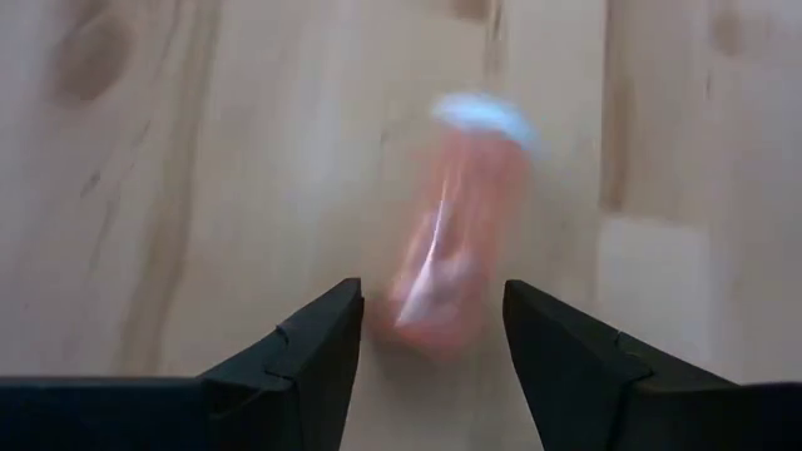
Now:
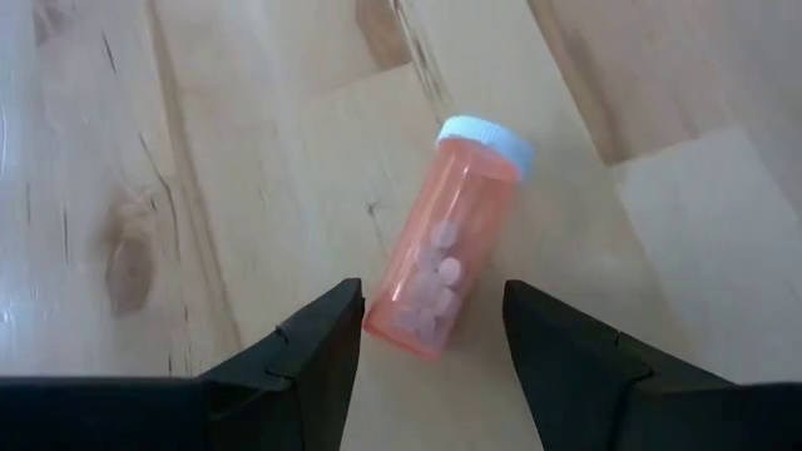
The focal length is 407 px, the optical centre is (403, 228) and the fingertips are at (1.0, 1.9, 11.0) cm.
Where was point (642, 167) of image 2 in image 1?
[625, 225]
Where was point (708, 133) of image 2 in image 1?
[682, 224]
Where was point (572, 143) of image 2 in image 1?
[583, 175]
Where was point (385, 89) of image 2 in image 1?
[450, 35]
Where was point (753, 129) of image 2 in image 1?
[713, 239]
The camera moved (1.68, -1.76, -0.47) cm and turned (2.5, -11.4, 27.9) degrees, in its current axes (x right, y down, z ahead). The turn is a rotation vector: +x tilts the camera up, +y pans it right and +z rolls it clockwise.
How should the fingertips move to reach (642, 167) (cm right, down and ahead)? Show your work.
Match in image 1: (625, 225)
Lens distortion: small
Corrected for the turn = (625, 225) rotated by (-2.5, 11.4, -27.9) degrees = (711, 104)
Parallax in x = 711 − 642 = 69 px
Pixels from centre = 711 − 403 = 308 px
Depth = (focal length × move right − pixels from centre × move ahead) ÷ parallax = (407 × 1.68 − 308 × (-0.47)) ÷ 69 = (683.76 − (-144.76)) ÷ 69 = 828.52 ÷ 69 = 12.0 cm
Right of the camera = (x − centre x) × depth ÷ focal length = (642 − 403) × 12.0 ÷ 407 = 7.0 cm
Down from the camera = (y − centre y) × depth ÷ focal length = (167 − 228) × 12.0 ÷ 407 = -1.8 cm
Offset = (right, down, depth) − fingertips = (7.0, -1.8, 12.0) − (1.0, 1.9, 11.0) = (6.0, -3.7, 1.0) cm
Between the fingers? no
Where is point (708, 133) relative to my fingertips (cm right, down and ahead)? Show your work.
Match in image 1: (682, 224)
Lens distortion: small
Corrected for the turn = (682, 224) rotated by (-2.5, 11.4, -27.9) degrees = (777, 69)
Parallax in x = 777 − 708 = 69 px
Pixels from centre = 777 − 403 = 374 px
Depth = (focal length × move right − pixels from centre × move ahead) ÷ parallax = (407 × 1.68 − 374 × (-0.47)) ÷ 69 = (683.76 − (-175.78)) ÷ 69 = 859.54 ÷ 69 = 12.5 cm
Right of the camera ≈ 9.5 cm
Down from the camera ≈ -3.0 cm
Offset = (right, down, depth) − fingertips = (9.5, -3.0, 12.5) − (1.0, 1.9, 11.0) = (8.5, -4.9, 1.5) cm
Between the fingers? no
